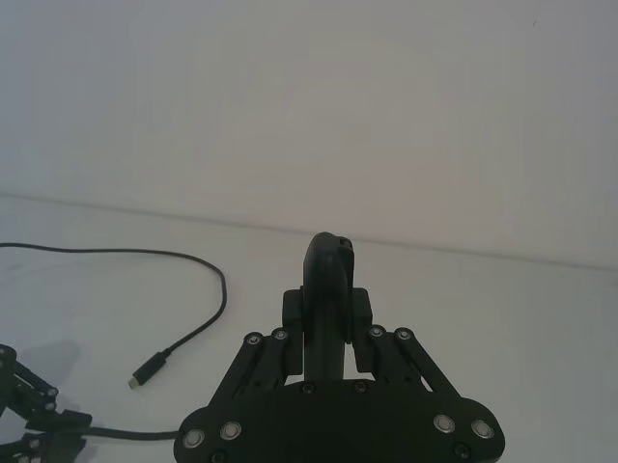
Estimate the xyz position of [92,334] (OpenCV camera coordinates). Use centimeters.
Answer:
(-19.3, 9.1, 33.2)

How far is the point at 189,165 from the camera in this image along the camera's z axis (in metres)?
0.602

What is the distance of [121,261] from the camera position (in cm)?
45.2

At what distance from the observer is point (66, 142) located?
25.01 inches

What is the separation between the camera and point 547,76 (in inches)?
17.32

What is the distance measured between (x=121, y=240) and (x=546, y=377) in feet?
1.696

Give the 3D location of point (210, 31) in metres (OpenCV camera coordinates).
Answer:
(-0.133, -0.268, 0.503)

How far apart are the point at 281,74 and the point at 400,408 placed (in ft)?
1.592

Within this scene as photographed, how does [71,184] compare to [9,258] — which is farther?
[71,184]

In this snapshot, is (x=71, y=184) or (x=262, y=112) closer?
(x=262, y=112)

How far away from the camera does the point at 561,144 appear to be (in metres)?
0.466

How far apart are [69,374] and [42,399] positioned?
7.3 centimetres

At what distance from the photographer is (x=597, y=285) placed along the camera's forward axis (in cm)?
41.6

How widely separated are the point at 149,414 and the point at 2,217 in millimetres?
492

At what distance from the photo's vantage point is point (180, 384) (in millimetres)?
290

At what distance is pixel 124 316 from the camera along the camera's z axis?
0.352 metres

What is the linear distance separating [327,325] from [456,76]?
42.2 cm

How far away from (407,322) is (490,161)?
0.889 ft

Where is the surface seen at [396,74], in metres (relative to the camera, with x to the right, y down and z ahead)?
(0.108, -0.199, 0.479)

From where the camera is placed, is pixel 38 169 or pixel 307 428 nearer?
pixel 307 428

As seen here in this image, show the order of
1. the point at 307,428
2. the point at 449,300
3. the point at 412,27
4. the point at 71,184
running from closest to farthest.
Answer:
the point at 307,428 < the point at 449,300 < the point at 412,27 < the point at 71,184

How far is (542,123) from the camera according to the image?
0.462 meters

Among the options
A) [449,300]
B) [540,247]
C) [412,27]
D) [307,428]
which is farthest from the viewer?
[540,247]
